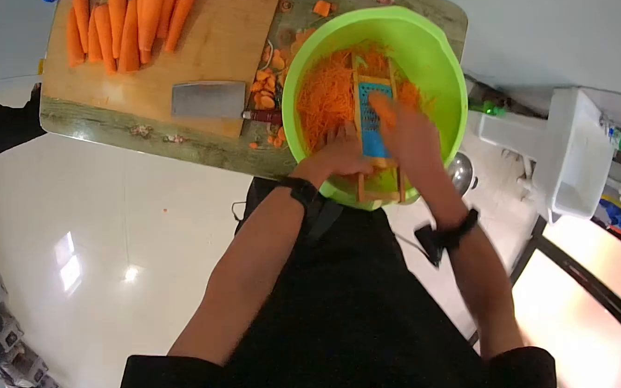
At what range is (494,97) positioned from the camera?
1.367m

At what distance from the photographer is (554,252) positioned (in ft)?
5.270

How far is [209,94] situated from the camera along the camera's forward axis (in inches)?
23.60

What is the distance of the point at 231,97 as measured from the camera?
0.608 meters

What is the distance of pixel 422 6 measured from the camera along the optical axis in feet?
1.920

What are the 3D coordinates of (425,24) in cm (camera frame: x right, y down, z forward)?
(22.6, -32.3, 44.8)

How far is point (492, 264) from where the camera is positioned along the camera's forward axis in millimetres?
346

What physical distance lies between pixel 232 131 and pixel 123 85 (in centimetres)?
31.9

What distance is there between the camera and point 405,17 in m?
0.440

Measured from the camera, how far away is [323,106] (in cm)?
57.4

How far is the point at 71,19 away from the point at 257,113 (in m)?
0.608

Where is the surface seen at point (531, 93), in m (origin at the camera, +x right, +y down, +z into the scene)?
(1.167, -0.500, 1.096)

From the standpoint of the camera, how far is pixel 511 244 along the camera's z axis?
2055 mm

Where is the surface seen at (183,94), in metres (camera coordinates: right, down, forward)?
(-0.299, -0.231, 0.596)

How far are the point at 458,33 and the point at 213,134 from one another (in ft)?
2.347

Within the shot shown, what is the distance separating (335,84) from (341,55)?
93mm
